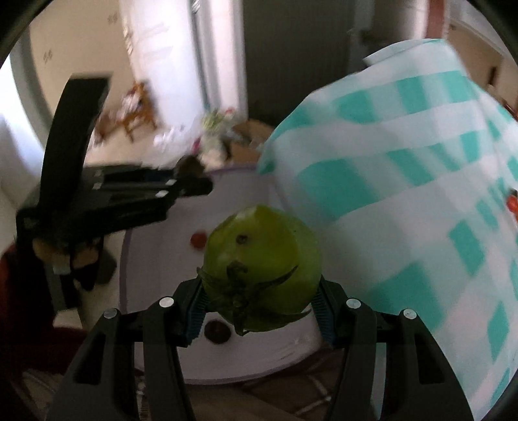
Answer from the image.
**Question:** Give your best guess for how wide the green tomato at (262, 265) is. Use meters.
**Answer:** 0.058 m.

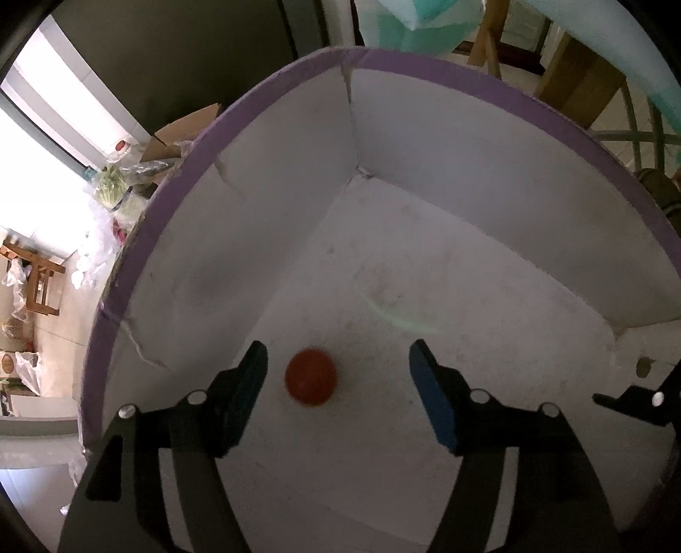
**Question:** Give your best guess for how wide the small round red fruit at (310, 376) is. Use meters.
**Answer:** 0.032 m.

